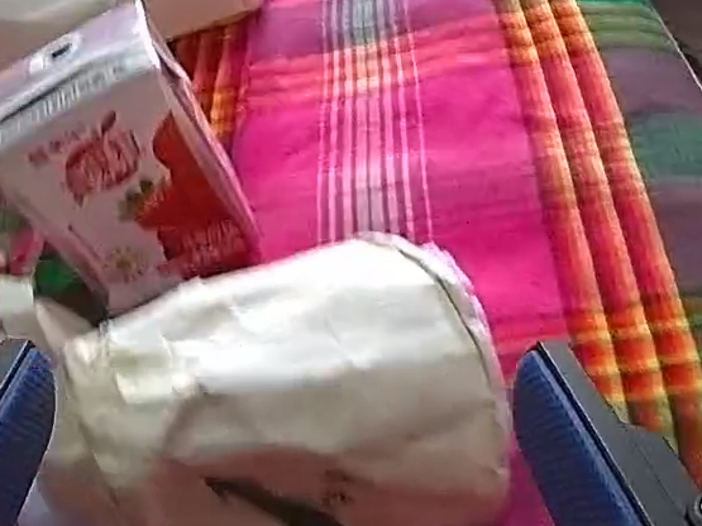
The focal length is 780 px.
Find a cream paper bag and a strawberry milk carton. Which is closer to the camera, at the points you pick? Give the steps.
Cream paper bag: at (310, 405), depth ~ 13.4 cm
Strawberry milk carton: at (100, 143), depth ~ 18.6 cm
Depths: 13.4 < 18.6
Closer: cream paper bag
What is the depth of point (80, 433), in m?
0.127
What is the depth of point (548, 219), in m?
0.203
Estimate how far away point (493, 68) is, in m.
0.252
